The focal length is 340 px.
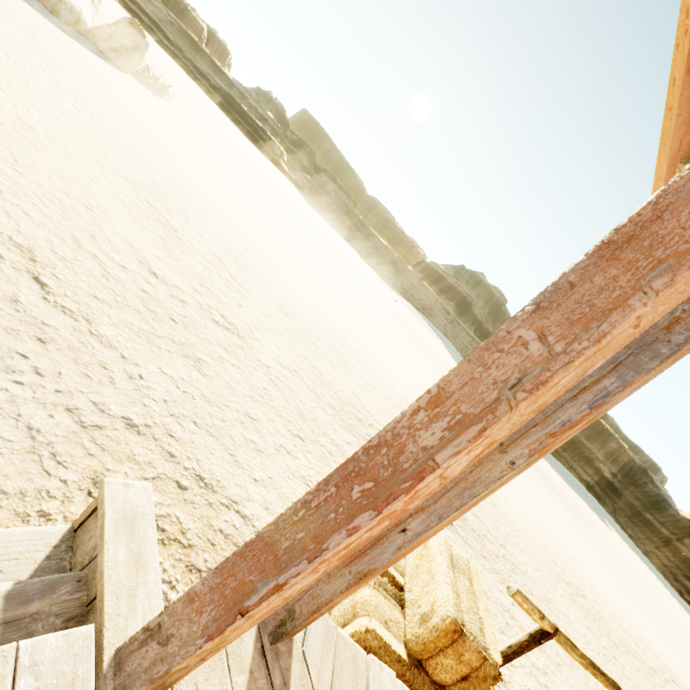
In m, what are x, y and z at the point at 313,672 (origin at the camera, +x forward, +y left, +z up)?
(1.75, 0.16, -1.66)

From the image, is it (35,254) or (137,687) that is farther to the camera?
(35,254)

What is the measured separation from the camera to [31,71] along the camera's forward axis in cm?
614

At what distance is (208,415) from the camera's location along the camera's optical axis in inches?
126

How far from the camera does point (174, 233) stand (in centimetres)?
577

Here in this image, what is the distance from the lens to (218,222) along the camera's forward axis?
331 inches

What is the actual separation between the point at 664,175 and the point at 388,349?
1317 centimetres

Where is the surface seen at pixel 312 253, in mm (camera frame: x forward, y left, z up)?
(18375, 1751, 4852)

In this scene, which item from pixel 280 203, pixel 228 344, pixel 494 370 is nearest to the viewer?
pixel 494 370

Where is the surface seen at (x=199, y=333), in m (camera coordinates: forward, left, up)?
(4.12, 1.73, 0.14)

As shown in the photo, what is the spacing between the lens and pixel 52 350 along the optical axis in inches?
96.7

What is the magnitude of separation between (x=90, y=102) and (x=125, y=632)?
393 inches

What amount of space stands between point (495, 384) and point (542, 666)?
618cm

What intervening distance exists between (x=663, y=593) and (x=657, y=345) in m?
63.3

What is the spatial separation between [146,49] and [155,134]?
7077 mm

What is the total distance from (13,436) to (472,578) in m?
3.43

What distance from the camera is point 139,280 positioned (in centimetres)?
395

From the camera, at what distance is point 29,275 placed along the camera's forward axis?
2791mm

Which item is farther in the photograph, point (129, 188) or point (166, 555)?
point (129, 188)

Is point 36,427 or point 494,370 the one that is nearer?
point 494,370

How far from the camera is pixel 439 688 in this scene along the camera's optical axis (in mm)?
2334

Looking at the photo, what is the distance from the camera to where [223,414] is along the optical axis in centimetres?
338

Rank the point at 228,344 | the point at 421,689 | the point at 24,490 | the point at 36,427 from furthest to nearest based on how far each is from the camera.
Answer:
the point at 228,344, the point at 421,689, the point at 36,427, the point at 24,490
